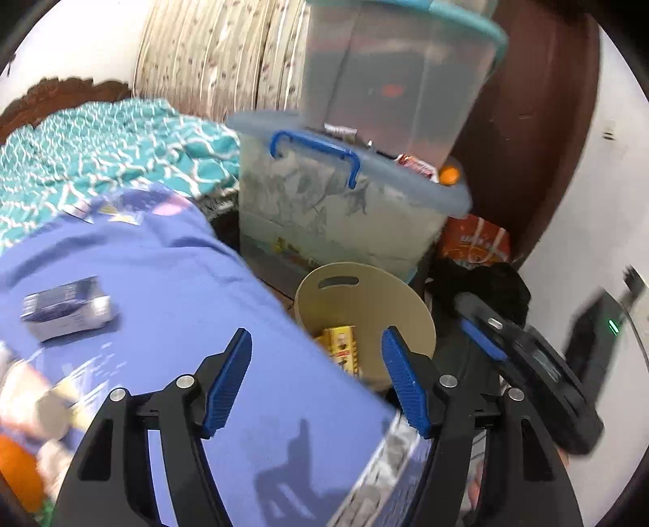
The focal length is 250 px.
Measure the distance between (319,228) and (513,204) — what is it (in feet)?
3.446

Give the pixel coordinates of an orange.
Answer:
[16,470]

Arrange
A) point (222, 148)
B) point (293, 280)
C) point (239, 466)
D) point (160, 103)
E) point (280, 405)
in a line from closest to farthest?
point (239, 466)
point (280, 405)
point (293, 280)
point (222, 148)
point (160, 103)

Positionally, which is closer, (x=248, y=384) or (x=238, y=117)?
(x=248, y=384)

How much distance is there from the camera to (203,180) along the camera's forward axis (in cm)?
49.5

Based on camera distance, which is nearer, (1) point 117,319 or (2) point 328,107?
(1) point 117,319

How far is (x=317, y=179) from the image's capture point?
0.380 metres

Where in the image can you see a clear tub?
(398, 73)

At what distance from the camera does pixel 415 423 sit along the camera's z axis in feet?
0.217

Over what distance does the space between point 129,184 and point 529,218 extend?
60.86 inches

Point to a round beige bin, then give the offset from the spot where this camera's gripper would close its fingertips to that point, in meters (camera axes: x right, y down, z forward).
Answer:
(406, 308), offset (0.150, 0.028, 0.271)

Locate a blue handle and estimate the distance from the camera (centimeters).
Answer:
(353, 166), 30.3 centimeters

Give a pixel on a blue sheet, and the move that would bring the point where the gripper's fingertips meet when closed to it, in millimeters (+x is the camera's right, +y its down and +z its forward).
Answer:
[162,284], offset (-195, -19, 140)

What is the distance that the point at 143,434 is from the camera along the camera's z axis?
55mm

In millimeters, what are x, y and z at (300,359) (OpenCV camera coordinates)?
(-17, 88, 240)

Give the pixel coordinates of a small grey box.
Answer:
(67, 312)

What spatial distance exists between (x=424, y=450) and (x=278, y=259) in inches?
17.81

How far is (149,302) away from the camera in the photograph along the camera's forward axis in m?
0.247

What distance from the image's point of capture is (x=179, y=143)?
0.650 m

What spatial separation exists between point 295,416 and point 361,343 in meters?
0.300

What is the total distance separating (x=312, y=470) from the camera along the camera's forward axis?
16.0 cm

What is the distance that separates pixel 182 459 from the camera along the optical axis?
0.137ft

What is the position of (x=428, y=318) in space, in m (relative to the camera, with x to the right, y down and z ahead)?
(0.173, 0.073, 0.359)
